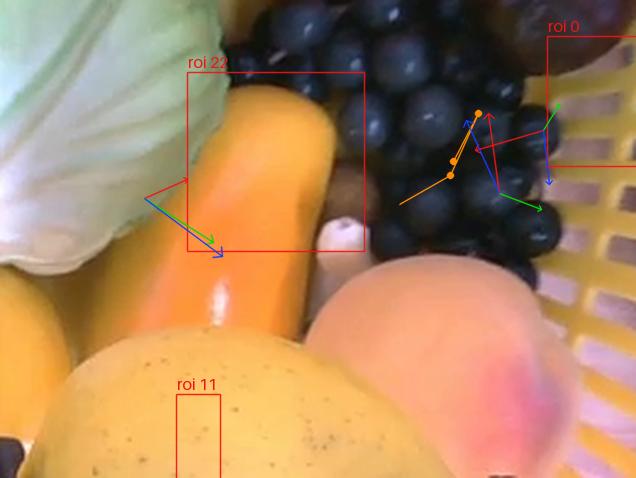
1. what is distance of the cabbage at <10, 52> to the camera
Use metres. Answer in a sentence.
It's roughly 0.203 metres from the lens.
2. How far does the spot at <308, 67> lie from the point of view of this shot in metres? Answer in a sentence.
The camera is 0.306 metres from the spot at <308, 67>.
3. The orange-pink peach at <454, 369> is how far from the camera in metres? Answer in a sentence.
The camera is 0.238 metres from the orange-pink peach at <454, 369>.
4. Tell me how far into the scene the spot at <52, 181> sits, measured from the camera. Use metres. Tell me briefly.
0.214 metres.
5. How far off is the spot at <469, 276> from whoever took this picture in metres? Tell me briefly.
Approximately 0.254 metres.
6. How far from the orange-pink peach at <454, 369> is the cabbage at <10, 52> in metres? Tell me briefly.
approx 0.127 metres
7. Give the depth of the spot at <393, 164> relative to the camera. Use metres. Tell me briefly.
0.312 metres from the camera.
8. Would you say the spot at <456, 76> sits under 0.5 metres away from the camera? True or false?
true
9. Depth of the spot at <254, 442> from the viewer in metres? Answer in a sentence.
That's 0.117 metres.
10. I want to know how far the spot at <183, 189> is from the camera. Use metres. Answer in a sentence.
The depth is 0.277 metres.
